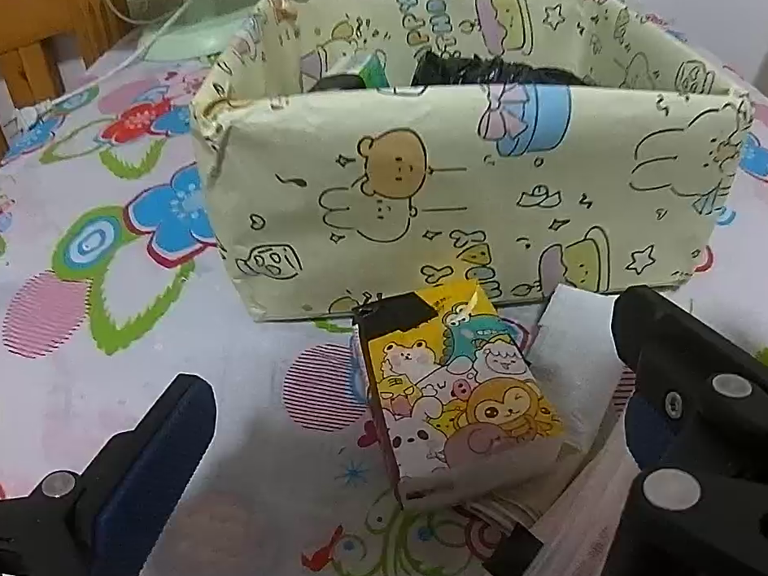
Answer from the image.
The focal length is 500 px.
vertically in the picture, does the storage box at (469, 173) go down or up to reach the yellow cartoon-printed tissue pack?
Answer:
Down
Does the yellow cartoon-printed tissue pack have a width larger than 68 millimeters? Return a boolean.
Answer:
False
